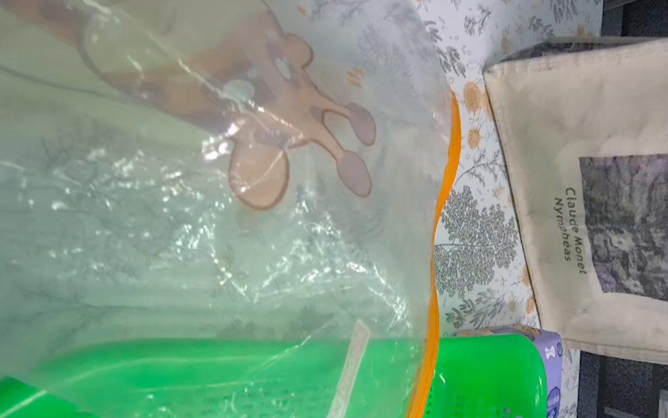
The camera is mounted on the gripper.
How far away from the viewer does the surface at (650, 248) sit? 35.2 centimetres
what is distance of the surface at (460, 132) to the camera 40.2 centimetres
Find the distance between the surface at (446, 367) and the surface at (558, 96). 27.1 centimetres
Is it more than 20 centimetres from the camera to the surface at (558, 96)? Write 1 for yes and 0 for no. 1
